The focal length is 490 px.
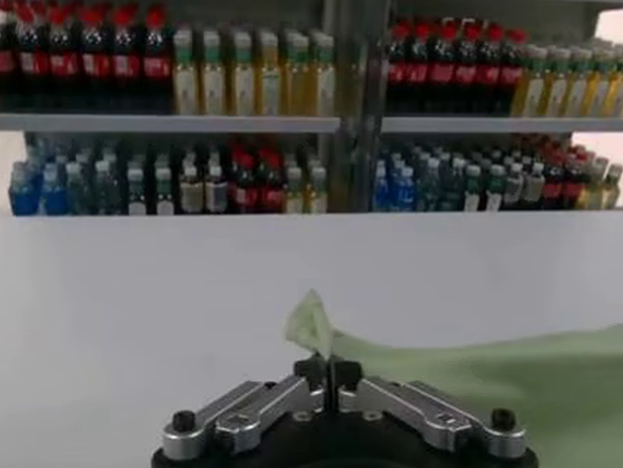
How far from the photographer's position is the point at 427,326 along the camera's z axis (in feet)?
1.257

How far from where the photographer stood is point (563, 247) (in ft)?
1.718

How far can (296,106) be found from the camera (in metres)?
1.313

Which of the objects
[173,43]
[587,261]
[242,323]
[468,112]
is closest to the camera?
[242,323]

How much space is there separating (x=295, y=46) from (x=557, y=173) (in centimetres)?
90.3

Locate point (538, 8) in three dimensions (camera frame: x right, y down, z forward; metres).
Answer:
(0.764, -0.758, 1.667)

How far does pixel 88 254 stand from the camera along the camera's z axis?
0.437 meters

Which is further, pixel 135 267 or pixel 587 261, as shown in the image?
pixel 587 261

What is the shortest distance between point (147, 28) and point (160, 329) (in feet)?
3.456

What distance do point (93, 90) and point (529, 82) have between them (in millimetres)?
1187

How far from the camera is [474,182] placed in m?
1.485

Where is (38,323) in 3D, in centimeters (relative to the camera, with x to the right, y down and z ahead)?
(-20.1, 6.6, 34.6)

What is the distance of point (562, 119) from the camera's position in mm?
1444

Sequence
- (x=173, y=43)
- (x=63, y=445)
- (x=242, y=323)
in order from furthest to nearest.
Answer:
(x=173, y=43)
(x=242, y=323)
(x=63, y=445)

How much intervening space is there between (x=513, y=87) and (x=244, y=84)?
776 millimetres

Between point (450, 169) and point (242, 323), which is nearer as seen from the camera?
point (242, 323)

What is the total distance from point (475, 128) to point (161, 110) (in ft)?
2.852

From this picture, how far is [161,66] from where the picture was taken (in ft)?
3.941

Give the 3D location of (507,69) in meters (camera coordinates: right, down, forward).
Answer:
(0.551, -0.460, 1.386)

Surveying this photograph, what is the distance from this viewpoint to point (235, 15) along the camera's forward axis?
147.2cm

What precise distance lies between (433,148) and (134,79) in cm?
91.5

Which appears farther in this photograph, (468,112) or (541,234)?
(468,112)

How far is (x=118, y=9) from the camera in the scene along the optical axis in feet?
4.518
